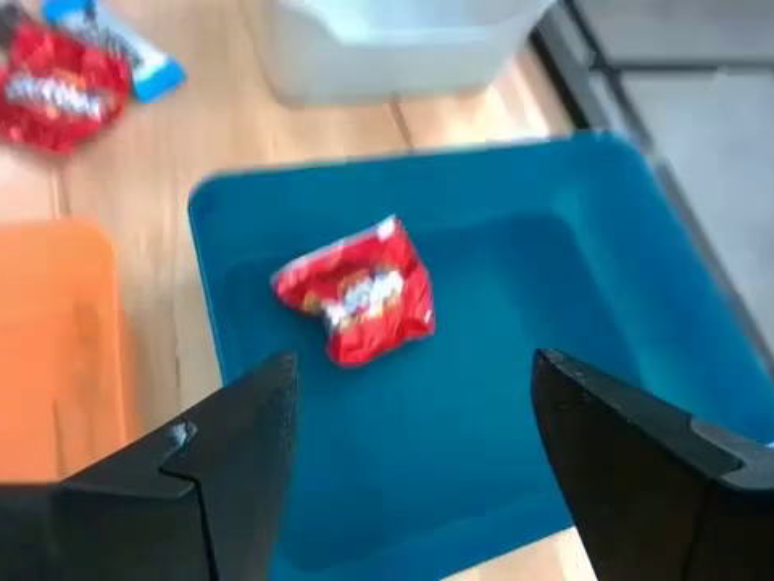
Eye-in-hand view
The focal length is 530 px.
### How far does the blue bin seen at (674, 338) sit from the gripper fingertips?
approx. 249 millimeters

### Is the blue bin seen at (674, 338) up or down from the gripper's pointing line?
down

